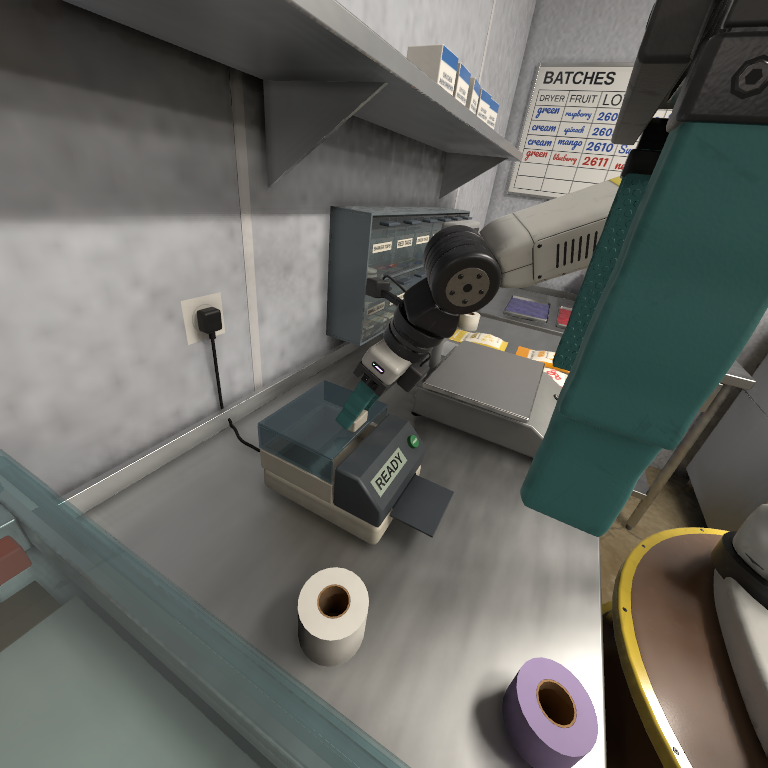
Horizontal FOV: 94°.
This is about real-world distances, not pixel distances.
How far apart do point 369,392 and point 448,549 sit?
279mm

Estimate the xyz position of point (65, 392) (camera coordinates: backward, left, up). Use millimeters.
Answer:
(-471, 425, -11)

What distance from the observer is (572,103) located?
1.746m

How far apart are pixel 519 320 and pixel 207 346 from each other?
1359 millimetres

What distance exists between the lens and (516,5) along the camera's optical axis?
1465 mm

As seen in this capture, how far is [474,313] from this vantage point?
1.421 m

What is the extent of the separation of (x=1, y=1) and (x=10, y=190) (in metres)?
0.161

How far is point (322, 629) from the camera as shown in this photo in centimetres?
37.4

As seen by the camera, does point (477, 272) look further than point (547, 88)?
No

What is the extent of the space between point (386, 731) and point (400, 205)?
1.206m

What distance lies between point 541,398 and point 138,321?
0.797 meters

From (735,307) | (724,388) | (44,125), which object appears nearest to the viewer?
(735,307)

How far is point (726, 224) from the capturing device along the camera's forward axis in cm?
6.1

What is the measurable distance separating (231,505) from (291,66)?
643 mm

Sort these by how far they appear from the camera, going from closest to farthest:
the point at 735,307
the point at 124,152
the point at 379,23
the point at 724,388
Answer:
the point at 735,307
the point at 124,152
the point at 379,23
the point at 724,388

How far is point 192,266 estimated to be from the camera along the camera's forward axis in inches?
22.55

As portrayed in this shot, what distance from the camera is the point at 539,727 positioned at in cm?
32.9

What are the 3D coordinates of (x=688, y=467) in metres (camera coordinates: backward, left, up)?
(-2.079, -1.794, -0.492)

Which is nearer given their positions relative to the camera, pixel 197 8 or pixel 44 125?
pixel 197 8

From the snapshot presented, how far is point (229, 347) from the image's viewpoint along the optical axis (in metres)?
0.696

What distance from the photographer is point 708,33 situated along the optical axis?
6.4cm

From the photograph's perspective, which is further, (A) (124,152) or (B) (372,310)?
(B) (372,310)

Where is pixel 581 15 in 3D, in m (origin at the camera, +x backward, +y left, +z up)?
(-1.621, -0.907, 1.693)
